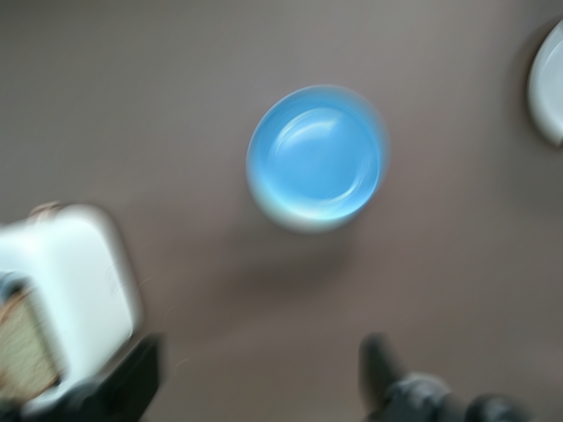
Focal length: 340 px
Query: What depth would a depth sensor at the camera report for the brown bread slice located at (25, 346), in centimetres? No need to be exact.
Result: 38
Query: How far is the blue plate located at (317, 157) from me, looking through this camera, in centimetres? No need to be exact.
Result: 52
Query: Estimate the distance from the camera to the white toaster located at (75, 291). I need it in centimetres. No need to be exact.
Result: 43
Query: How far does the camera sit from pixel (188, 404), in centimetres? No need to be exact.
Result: 61
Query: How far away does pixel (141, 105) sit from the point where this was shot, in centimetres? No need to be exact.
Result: 51
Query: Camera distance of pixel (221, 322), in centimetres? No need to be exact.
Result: 58
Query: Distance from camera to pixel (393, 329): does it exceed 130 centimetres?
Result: No
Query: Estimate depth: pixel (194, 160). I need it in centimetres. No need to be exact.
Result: 53
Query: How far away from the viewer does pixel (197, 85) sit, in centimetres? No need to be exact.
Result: 51
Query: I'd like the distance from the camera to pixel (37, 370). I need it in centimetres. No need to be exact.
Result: 38
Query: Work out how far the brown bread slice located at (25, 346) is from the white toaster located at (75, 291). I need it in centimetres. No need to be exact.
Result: 8
